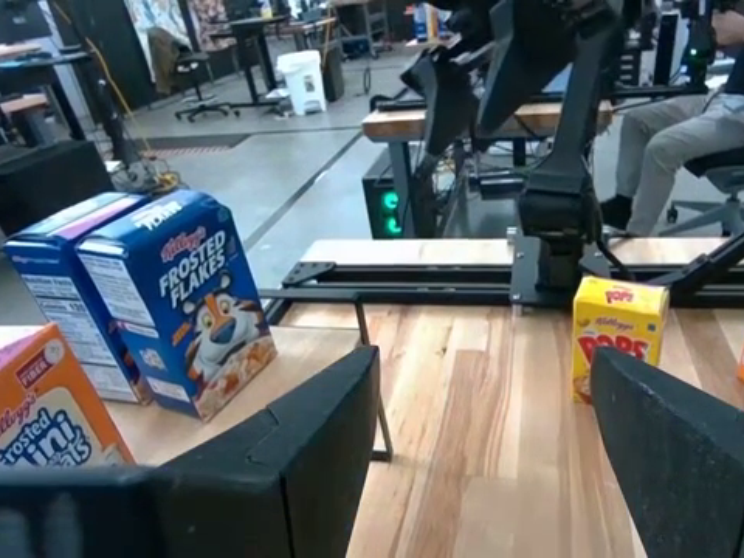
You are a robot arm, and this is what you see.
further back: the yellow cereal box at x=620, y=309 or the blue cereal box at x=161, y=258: yellow cereal box
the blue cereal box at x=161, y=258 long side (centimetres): 12.7
